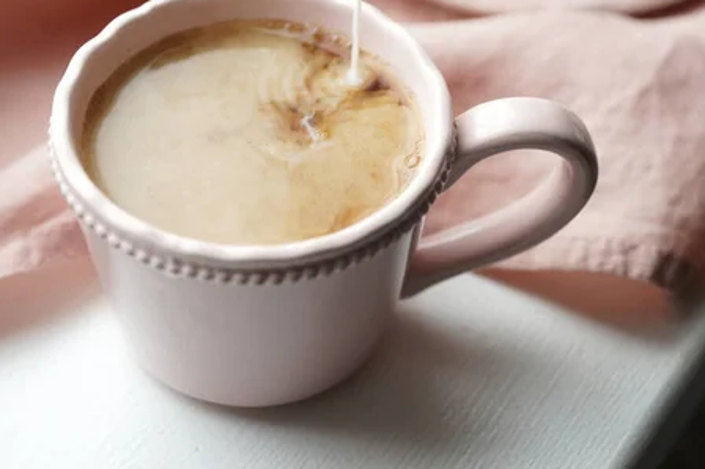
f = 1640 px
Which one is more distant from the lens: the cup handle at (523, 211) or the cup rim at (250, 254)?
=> The cup handle.
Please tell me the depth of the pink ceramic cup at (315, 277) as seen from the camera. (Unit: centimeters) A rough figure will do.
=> Approximately 34 centimeters.
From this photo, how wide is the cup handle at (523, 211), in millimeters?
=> Approximately 31 millimeters.
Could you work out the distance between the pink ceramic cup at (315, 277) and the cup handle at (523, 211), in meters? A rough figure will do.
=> Approximately 0.07 meters.
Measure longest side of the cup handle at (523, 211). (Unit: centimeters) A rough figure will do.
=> Approximately 6 centimeters.
